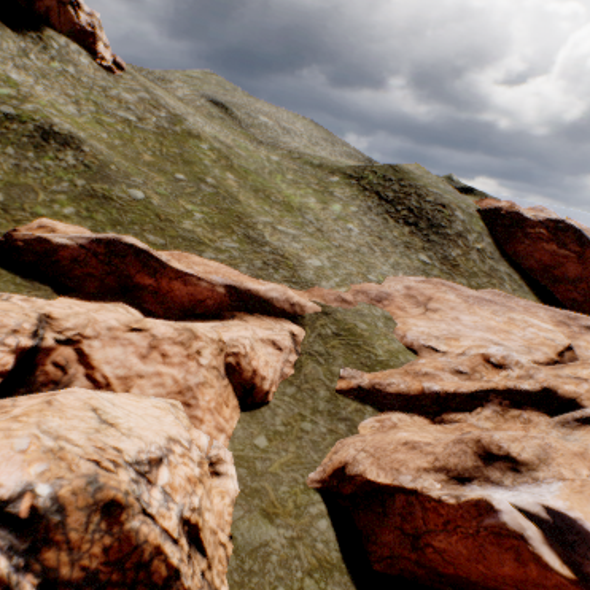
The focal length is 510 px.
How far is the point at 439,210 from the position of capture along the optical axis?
183 ft

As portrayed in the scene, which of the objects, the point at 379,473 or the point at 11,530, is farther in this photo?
the point at 379,473

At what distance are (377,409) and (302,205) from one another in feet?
87.6

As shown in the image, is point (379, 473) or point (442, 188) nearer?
point (379, 473)

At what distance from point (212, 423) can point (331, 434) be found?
21.0ft

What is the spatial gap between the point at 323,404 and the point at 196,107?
60.8 meters

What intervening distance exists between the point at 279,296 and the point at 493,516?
18650mm

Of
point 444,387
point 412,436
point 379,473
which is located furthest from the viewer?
point 444,387

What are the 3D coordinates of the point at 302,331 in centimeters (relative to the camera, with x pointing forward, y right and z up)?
(3119, 50, -235)

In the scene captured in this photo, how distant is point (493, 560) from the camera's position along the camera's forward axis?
55.0 ft

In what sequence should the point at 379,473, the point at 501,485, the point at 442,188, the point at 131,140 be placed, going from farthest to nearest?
the point at 442,188, the point at 131,140, the point at 379,473, the point at 501,485

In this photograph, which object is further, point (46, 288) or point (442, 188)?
point (442, 188)

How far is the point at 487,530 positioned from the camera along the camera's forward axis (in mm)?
16471

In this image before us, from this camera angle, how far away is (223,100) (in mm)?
81928

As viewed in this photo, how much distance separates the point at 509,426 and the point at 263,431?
42.3ft

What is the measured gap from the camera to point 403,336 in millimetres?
33980

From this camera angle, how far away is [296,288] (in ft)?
115

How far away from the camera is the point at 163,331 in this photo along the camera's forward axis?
23689 mm

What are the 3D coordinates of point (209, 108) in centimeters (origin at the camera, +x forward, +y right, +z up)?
(7719, -1235, 2638)

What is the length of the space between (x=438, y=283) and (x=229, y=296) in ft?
68.0

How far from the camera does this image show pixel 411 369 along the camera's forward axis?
29.5 m

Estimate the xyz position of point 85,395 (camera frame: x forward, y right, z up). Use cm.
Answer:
(1665, -697, -337)

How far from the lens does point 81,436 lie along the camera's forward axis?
46.9ft
